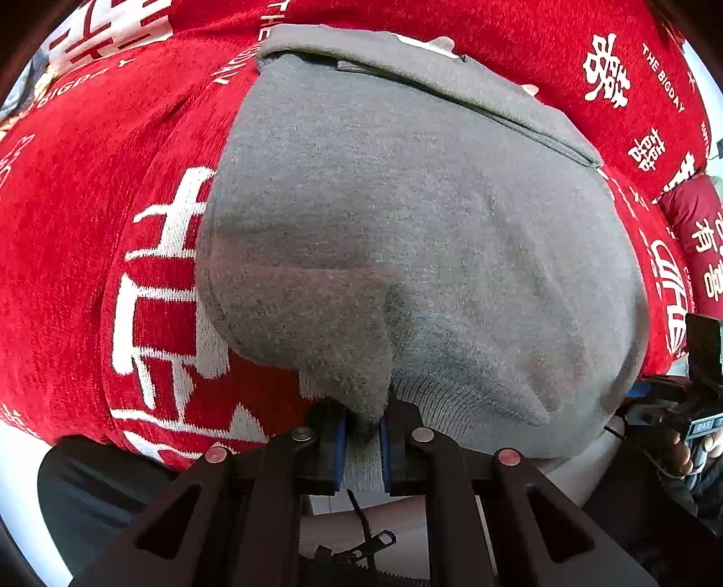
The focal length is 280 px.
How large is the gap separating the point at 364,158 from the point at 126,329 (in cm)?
14.8

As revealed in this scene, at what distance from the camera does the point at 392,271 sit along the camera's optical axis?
12.3 centimetres

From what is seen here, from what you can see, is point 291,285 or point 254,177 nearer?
point 291,285

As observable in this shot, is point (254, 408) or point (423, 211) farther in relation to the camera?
point (423, 211)

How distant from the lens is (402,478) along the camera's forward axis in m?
0.066

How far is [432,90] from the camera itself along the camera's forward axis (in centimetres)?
16.6

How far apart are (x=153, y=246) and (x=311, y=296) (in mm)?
88

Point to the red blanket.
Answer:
(68, 225)

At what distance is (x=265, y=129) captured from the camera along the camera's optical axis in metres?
0.128

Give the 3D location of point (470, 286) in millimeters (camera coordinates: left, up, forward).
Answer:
(-55, 11, 135)

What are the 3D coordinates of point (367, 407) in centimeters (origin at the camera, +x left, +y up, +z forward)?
(-0.1, -3.5, 9.4)

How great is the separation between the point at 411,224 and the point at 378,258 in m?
0.027

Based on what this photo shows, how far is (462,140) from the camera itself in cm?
15.9

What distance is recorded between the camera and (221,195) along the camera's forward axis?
0.115m

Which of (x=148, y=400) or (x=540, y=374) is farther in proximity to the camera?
(x=540, y=374)

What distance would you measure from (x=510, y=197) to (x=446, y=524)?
0.604ft

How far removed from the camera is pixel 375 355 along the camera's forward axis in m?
0.095

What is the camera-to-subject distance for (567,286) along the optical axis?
0.538 feet

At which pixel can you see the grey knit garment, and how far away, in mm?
[407, 235], 131 mm
